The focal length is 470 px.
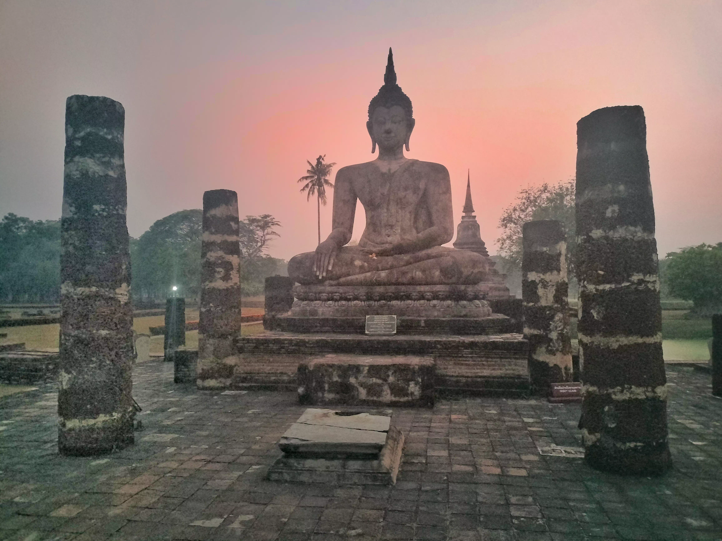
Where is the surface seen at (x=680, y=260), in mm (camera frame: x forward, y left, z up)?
(19000, -13043, 405)

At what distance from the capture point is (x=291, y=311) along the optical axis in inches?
341

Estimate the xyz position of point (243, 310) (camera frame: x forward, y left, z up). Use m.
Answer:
(26.38, 6.67, -2.25)

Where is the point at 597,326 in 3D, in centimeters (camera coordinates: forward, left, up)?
(385, -195, -46)

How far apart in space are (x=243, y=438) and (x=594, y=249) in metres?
3.72

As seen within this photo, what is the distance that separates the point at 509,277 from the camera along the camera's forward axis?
1957 inches

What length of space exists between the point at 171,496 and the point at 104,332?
179 cm

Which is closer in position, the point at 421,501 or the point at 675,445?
the point at 421,501

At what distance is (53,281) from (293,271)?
30.2 metres

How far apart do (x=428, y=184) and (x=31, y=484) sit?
25.0 ft

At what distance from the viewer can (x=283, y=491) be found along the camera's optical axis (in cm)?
337

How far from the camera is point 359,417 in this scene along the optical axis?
427cm

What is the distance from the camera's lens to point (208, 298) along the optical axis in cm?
762

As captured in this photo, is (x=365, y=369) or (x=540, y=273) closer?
(x=365, y=369)

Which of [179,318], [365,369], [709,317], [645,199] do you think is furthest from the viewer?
[709,317]

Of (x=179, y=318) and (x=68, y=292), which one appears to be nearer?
(x=68, y=292)

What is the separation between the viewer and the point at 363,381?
588 cm

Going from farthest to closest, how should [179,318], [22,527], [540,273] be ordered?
[179,318] → [540,273] → [22,527]

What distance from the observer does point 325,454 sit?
144 inches

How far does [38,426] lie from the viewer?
202 inches

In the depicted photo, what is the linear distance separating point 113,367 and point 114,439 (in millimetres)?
655

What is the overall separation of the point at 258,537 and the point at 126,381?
2.49 m

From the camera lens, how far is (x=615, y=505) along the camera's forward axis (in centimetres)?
311
